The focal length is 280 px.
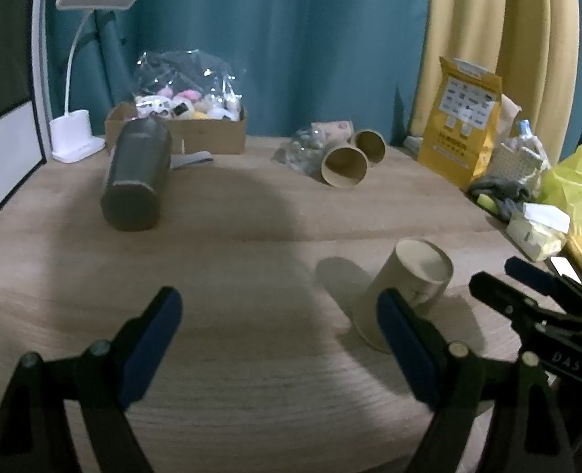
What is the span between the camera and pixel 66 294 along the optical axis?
0.20 metres

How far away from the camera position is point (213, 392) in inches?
6.83

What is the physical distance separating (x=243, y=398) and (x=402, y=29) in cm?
72.8

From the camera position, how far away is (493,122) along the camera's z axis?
1.391 ft

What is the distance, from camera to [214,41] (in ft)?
1.43

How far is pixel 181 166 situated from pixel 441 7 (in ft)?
2.33

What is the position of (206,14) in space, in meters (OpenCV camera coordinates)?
(-0.157, -0.418, 0.386)

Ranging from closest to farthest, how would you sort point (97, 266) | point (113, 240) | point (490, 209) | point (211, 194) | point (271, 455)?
point (271, 455) → point (97, 266) → point (113, 240) → point (211, 194) → point (490, 209)

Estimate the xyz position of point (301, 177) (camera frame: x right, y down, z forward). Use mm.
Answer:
(17, -97, 451)

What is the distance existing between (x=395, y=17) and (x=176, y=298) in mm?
682

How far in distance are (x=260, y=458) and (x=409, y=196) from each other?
0.45m

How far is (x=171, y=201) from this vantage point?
13.46 inches

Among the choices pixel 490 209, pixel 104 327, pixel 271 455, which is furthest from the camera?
pixel 490 209

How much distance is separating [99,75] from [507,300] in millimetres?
664

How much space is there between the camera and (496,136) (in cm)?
47.3

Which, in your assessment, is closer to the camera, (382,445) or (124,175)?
(382,445)

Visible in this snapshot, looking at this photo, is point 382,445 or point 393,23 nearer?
point 382,445

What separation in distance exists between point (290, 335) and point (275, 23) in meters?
0.56

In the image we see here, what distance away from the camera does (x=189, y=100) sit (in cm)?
42.3

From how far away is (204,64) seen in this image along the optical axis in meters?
0.43

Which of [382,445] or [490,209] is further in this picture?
[490,209]

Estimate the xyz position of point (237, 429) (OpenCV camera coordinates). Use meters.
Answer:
(-0.034, 0.133, 0.155)

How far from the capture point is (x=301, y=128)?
1.987 feet
